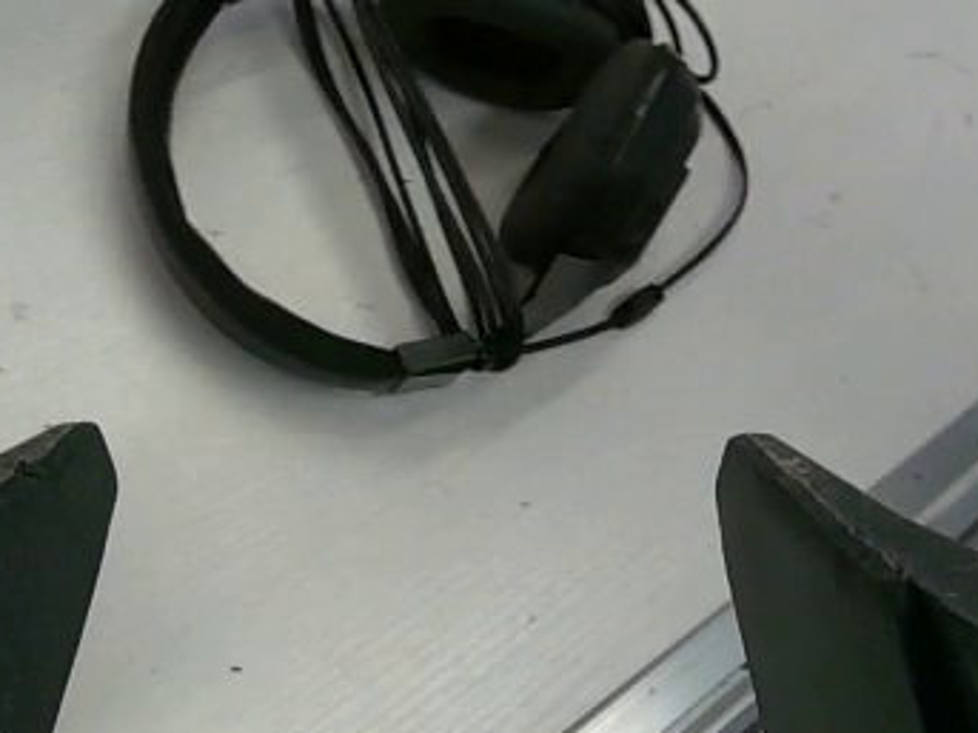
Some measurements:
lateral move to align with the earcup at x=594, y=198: right: 2.0 inches
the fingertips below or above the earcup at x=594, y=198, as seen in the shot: below
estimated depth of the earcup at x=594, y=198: 14.0 inches
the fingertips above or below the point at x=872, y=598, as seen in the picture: above
